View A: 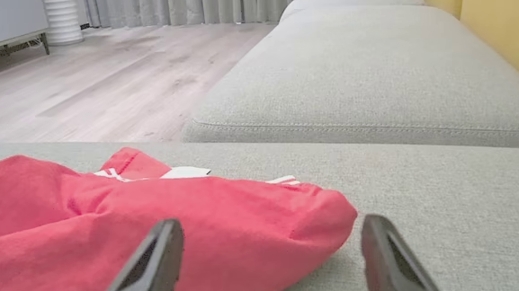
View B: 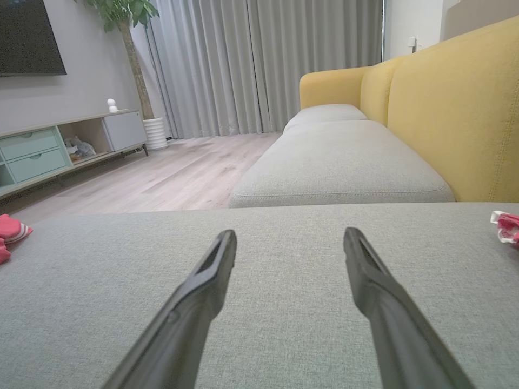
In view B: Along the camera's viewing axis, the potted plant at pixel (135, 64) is 10 ft out.
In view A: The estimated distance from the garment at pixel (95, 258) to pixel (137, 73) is 8 ft.
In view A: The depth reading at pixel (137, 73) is 8 ft.
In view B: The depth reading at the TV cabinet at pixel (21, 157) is 6 ft.
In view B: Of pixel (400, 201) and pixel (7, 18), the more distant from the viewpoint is pixel (7, 18).
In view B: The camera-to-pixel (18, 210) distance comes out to 6 ft.
